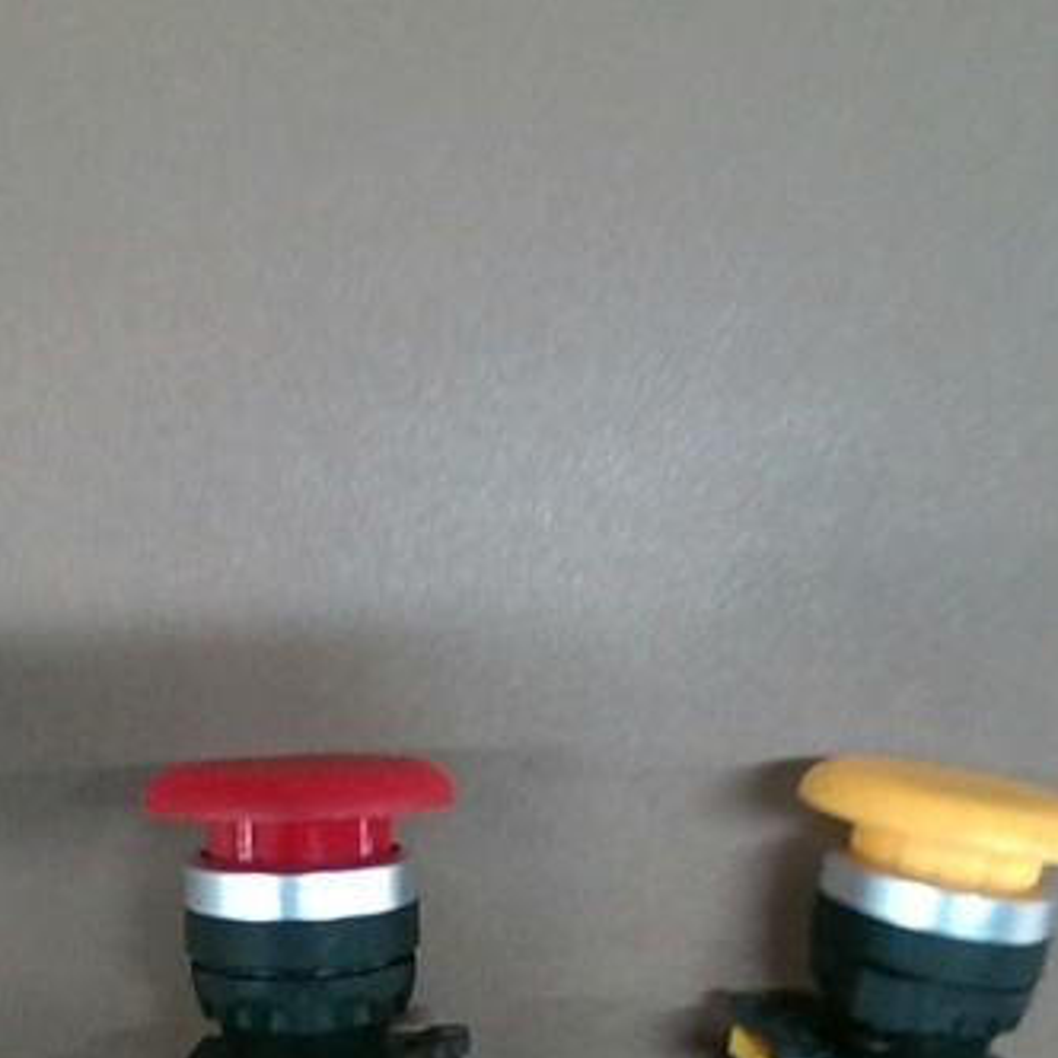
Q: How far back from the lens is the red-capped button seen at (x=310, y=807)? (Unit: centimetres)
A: I'd say 14.8 centimetres.
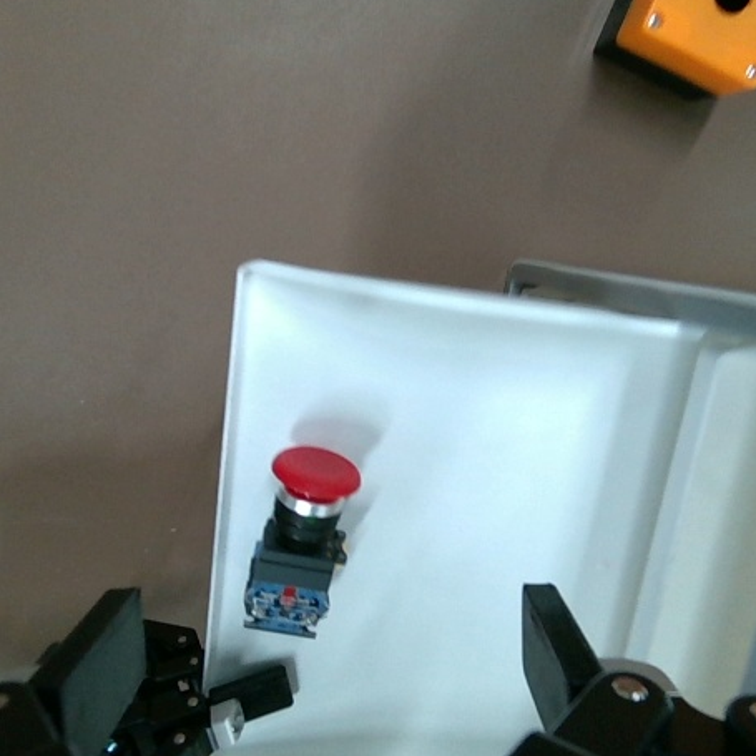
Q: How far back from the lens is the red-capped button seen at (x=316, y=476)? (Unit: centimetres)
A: I'd say 26.5 centimetres.
